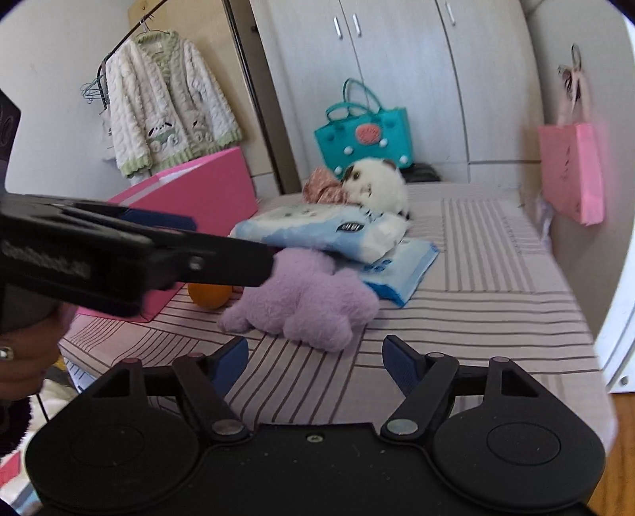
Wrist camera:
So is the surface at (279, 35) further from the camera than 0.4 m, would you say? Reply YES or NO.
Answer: YES
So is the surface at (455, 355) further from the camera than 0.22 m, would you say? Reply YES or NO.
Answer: NO
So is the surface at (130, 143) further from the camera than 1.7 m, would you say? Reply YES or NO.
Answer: NO
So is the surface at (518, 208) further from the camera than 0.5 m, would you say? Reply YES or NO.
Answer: NO
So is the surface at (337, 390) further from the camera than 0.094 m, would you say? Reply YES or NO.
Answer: YES
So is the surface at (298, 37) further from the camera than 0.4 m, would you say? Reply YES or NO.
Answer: YES
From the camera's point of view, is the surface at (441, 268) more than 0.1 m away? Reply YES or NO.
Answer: YES
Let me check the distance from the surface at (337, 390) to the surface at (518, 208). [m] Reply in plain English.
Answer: About 0.308 m apart.
